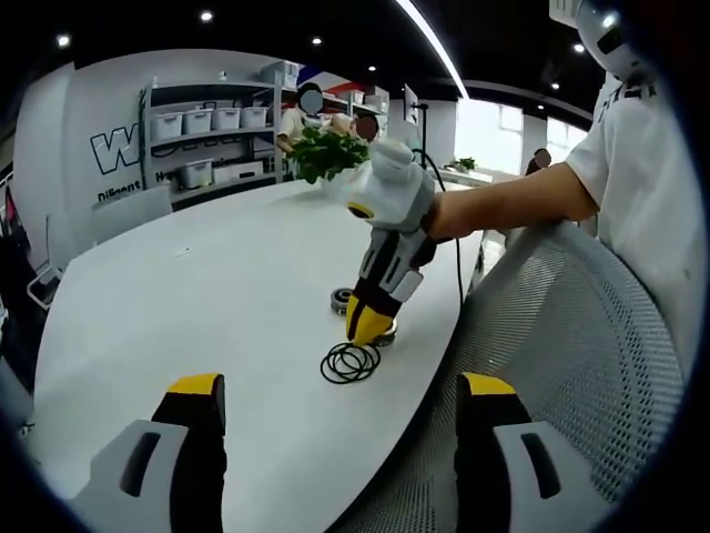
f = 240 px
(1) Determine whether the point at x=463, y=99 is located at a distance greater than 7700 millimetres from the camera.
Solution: no
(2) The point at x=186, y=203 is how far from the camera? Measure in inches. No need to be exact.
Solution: approximately 83 inches
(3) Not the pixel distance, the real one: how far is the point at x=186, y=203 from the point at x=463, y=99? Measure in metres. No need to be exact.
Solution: approximately 5.96 metres
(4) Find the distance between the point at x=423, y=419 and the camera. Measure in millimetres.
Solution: approximately 187 millimetres
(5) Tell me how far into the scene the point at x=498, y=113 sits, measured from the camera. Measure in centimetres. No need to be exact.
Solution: approximately 374 centimetres
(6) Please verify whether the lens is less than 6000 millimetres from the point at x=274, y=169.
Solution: yes
